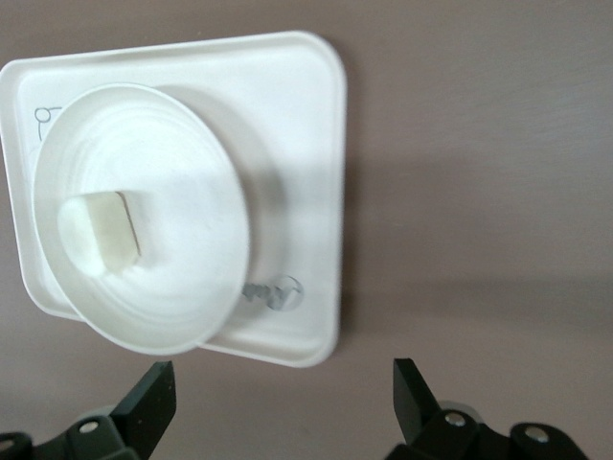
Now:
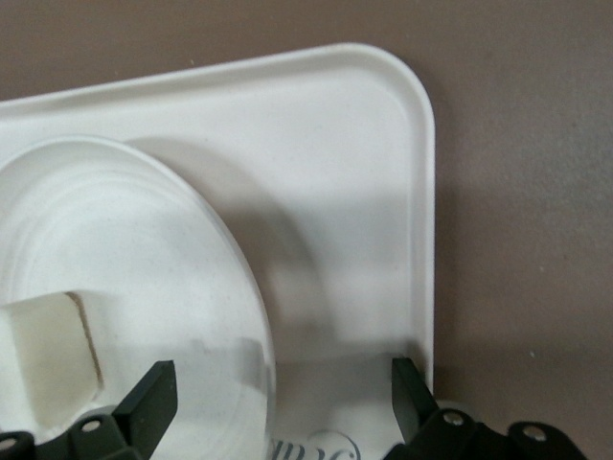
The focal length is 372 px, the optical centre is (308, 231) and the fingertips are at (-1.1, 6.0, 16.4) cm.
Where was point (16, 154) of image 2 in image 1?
[82, 94]
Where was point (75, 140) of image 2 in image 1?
[123, 86]
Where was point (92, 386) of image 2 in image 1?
[134, 251]
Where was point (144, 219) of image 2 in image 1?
[167, 141]
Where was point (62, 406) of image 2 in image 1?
[118, 259]
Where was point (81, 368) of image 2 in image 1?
[127, 238]
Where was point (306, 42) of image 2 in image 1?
[274, 26]
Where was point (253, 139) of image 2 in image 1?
[239, 90]
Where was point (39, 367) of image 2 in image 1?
[103, 233]
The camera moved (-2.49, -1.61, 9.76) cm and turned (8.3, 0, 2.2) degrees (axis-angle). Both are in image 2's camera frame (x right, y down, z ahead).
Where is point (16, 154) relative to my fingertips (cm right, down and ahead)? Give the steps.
Match in image 1: (82, 94)
Lens distortion: small
Without the rotation = (82, 94) rotated by (-8.3, 0, -2.2) degrees = (87, 161)
Shift in x = 87 - 16 = 71 px
Pixels from centre = 87 - 308 = -221 px
Depth = (focal length * move right - pixels from centre * move ahead) / shift = (372 * (-2.49) - (-221) * 9.76) / 71 = (-926.28 - (-2156.96)) / 71 = 1230.68 / 71 = 17.3 cm
Right of the camera: about -13.8 cm
Down from the camera: about -3.6 cm
From the fingertips = (right, down, depth) - fingertips = (-13.8, -3.6, 17.3) - (-1.1, 6.0, 16.4) = (-12.7, -9.6, 0.9) cm
Would the fingertips close on that exact spot? no
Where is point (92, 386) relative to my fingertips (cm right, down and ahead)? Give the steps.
Match in image 1: (134, 251)
Lens distortion: small
Without the rotation = (134, 251) rotated by (-8.3, 0, -2.2) degrees = (132, 313)
Shift in y = 313 - 386 = -73 px
Pixels from centre = 313 - 231 = 82 px
Depth = (focal length * move down - pixels from centre * move ahead) / shift = (372 * (-1.61) - 82 * 9.76) / (-73) = (-598.92 - 800.32) / (-73) = -1399.24 / (-73) = 19.2 cm
Right of the camera: about -11.3 cm
Down from the camera: about 8.1 cm
From the fingertips = (right, down, depth) - fingertips = (-11.3, 8.1, 19.2) - (-1.1, 6.0, 16.4) = (-10.2, 2.1, 2.8) cm
Would the fingertips close on that exact spot? no
